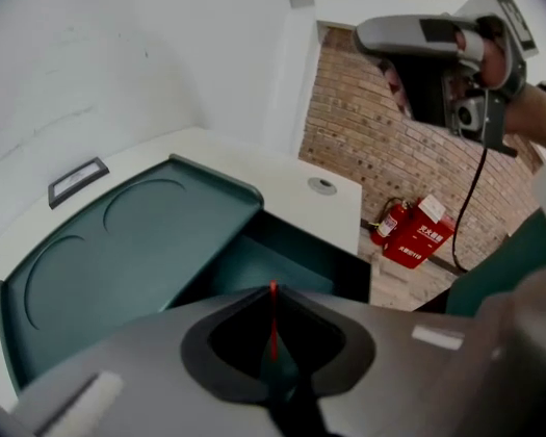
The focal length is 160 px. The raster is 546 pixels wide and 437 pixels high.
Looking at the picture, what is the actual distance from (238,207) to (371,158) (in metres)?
1.18

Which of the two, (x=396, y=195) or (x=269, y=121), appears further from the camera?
(x=396, y=195)

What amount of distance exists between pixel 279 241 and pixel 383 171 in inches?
46.53

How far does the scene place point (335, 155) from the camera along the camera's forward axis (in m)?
1.08

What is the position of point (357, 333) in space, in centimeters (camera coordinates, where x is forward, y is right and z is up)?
(4.8, 3.2, -4.3)

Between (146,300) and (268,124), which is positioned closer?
(146,300)

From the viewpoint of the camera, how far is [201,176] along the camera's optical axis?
0.15m

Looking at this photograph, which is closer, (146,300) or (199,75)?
(146,300)

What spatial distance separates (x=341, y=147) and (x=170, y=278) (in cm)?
122.0

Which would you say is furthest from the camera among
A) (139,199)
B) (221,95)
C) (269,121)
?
(269,121)

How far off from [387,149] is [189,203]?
1219 millimetres

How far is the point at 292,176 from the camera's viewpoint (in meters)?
0.33

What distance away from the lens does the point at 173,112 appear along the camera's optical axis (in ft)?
1.28

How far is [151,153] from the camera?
31.2 cm

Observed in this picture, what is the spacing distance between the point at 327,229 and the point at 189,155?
0.34m

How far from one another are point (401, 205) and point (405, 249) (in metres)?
0.37

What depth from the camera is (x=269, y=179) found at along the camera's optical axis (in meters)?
0.31

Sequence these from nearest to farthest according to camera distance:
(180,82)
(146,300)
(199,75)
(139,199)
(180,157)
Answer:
(146,300) < (139,199) < (180,157) < (180,82) < (199,75)

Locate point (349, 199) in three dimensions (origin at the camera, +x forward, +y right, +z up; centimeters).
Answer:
(31.6, 16.4, 4.0)

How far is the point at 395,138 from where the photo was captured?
81.3cm

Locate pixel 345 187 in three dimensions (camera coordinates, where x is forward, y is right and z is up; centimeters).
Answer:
(34.3, 16.9, 7.0)

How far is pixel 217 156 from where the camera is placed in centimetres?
34.6

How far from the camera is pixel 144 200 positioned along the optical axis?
0.396ft
